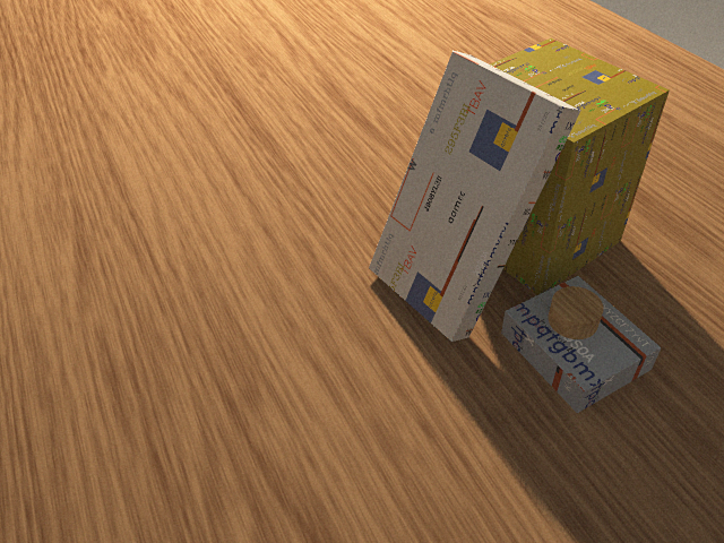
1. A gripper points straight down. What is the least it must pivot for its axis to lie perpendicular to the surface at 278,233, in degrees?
approx. 0 deg
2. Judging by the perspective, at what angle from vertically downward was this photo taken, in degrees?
approx. 46 deg
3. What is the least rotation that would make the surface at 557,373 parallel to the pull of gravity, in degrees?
approx. 1 deg
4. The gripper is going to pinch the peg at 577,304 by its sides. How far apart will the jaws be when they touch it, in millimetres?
approx. 30 mm
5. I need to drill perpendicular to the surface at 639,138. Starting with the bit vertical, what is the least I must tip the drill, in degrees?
approx. 90 deg
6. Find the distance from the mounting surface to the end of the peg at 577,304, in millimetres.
approx. 14 mm
